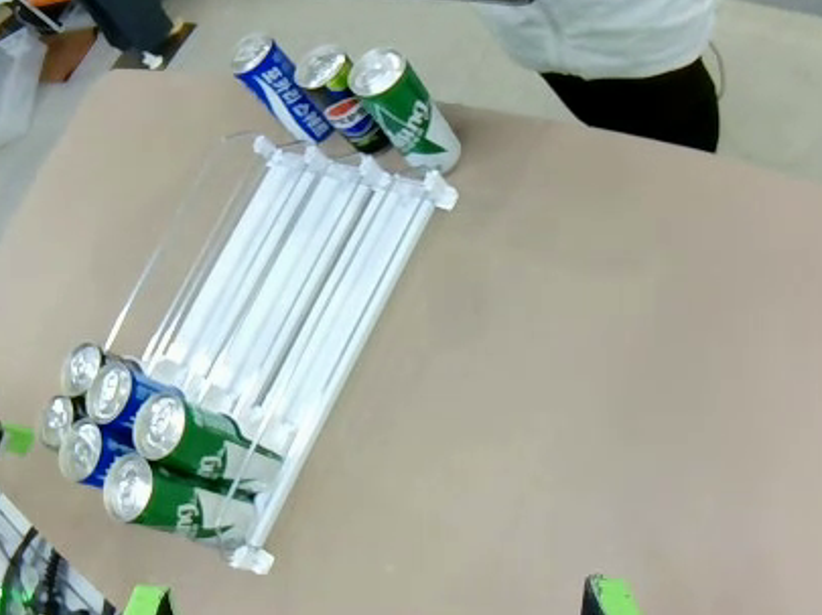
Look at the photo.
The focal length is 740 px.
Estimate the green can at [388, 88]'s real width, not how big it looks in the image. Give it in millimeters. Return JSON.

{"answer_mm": 49}

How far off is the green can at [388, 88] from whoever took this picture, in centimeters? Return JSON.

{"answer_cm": 56.7}

